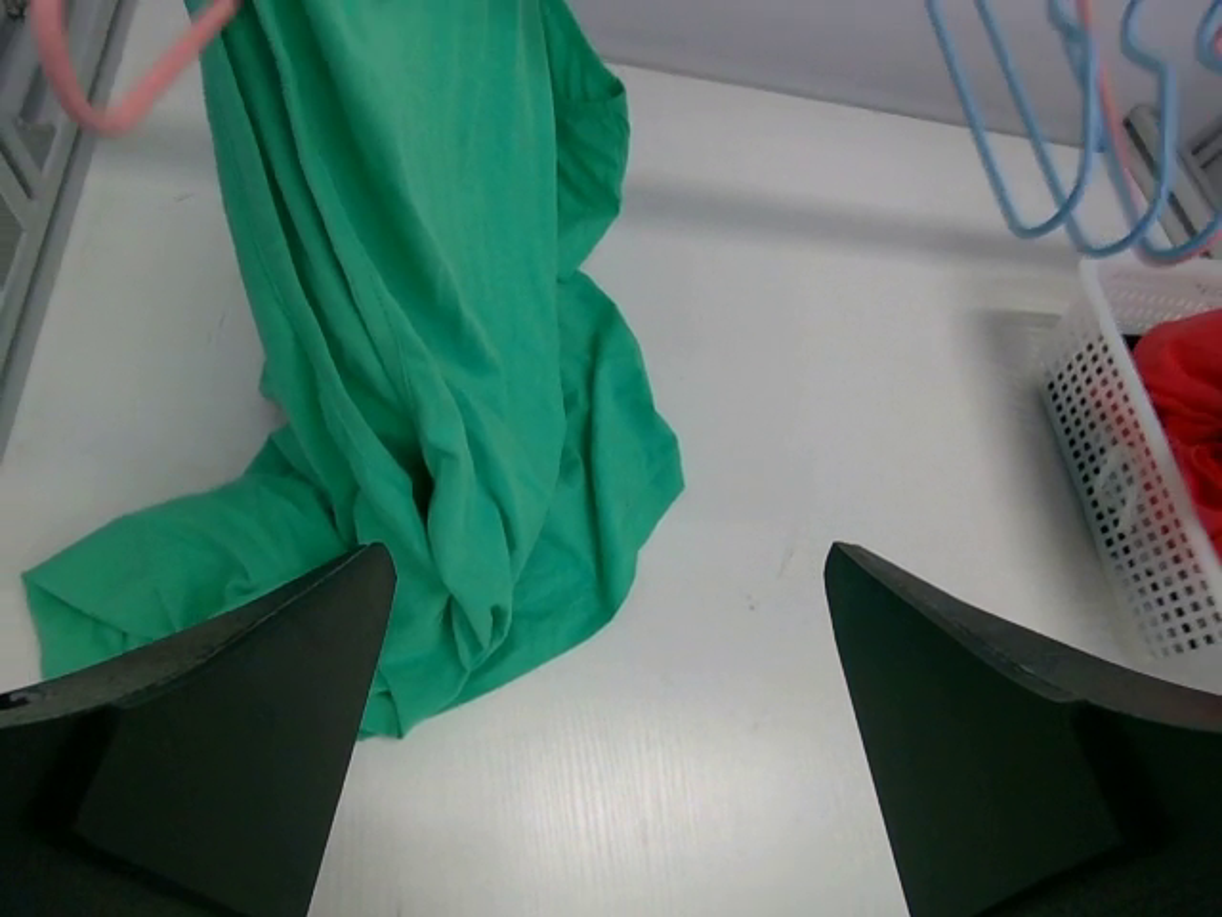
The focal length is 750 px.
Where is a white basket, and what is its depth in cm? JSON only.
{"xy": [1159, 558], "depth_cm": 50.4}
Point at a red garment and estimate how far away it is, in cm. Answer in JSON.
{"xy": [1177, 358], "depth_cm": 54.7}
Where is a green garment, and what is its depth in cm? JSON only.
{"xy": [499, 109], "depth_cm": 38.6}
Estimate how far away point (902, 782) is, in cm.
11.2
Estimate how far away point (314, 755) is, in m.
0.11
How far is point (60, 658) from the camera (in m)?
0.36
